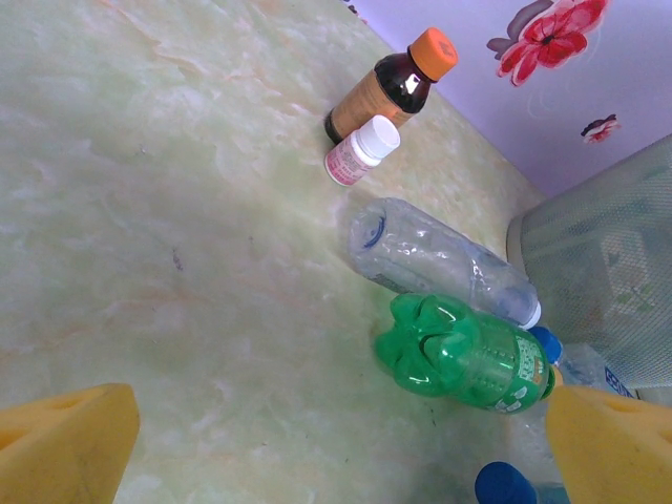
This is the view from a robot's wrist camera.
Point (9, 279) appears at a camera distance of 15.4 cm.
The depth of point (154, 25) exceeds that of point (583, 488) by 16.7 cm.
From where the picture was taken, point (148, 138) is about 21.5 cm away.
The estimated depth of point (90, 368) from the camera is 16.0 cm.
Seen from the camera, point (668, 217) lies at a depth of 32.5 cm.
